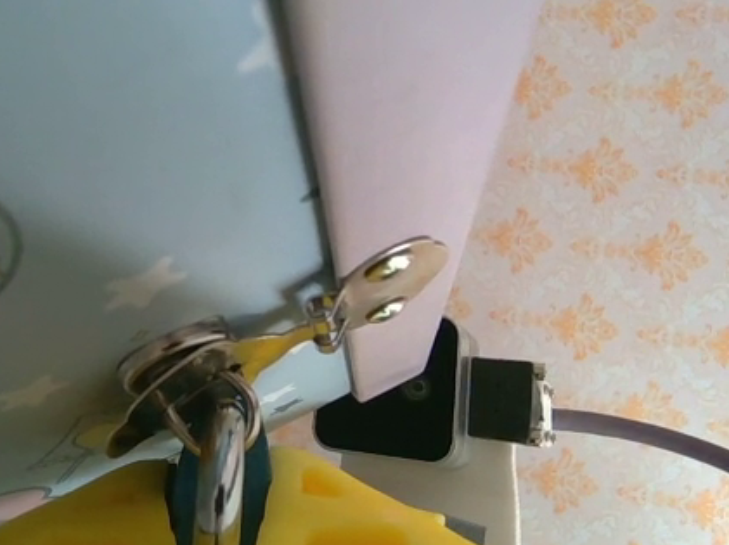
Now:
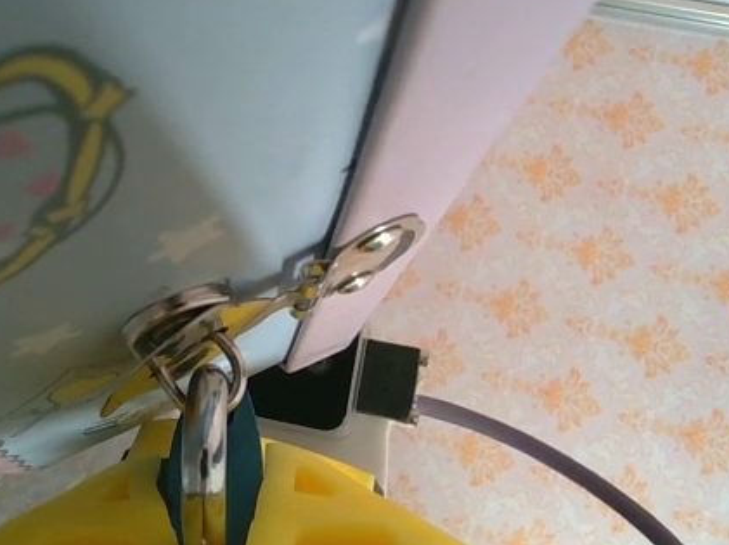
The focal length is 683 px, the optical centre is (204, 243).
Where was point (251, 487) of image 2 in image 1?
on the gripper
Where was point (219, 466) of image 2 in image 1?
moved
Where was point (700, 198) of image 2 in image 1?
out of view
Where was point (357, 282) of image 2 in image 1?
moved
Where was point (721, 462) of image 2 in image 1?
out of view
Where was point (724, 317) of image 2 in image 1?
out of view
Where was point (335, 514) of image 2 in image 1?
on the gripper
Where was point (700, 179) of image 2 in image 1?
out of view
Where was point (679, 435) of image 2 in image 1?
out of view
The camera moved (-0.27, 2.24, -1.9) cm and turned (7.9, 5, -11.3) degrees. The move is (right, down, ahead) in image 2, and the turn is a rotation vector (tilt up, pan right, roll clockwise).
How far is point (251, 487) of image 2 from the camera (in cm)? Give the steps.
In image 1: it moves with the camera, so can't triangulate
Depth by eye ≈ 8.1 cm
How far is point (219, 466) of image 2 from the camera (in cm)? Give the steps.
In image 1: it moved, so can't triangulate
Depth by eye ≈ 7.4 cm
